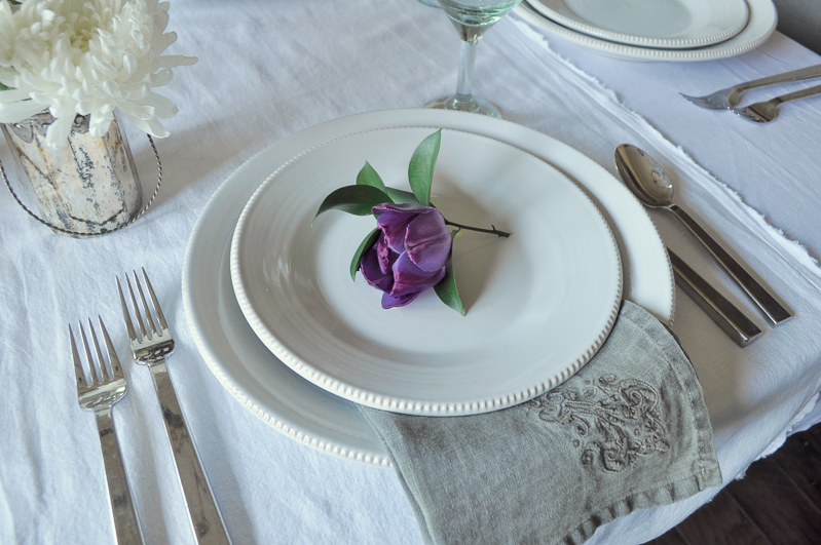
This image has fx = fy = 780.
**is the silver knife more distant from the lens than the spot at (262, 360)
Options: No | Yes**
Yes

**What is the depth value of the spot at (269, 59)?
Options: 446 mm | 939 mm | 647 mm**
647 mm

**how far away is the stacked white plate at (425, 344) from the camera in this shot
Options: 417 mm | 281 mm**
417 mm

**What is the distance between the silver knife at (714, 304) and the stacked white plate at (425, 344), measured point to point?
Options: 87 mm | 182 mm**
182 mm

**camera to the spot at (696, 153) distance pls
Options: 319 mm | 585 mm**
585 mm

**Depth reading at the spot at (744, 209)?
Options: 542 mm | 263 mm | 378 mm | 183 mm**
542 mm

